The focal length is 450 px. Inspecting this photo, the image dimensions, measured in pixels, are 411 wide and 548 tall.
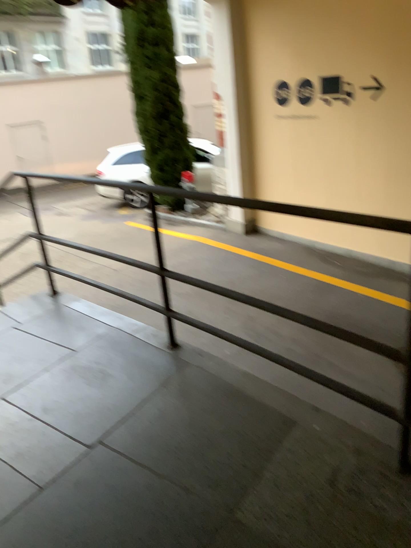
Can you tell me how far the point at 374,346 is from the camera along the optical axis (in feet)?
4.91

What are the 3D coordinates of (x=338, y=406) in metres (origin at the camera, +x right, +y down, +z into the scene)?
(0.93, 0.96, 3.14)

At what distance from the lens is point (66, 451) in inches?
75.4

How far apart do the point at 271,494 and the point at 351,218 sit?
1.01 meters

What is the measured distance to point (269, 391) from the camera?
220 cm

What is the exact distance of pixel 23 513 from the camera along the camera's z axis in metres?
1.65

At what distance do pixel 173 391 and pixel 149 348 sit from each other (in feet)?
1.41

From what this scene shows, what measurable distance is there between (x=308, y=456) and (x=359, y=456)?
194 millimetres

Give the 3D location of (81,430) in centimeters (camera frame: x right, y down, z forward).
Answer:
(-55, 73, 203)

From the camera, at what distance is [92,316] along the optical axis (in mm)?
3062

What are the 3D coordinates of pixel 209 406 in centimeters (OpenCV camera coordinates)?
(2, 64, 210)

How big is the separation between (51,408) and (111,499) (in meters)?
0.67

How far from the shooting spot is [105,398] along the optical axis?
87.7 inches

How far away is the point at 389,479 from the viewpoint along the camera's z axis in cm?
162

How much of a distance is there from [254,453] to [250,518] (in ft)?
0.97

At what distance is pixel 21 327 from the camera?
300 centimetres

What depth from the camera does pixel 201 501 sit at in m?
1.62
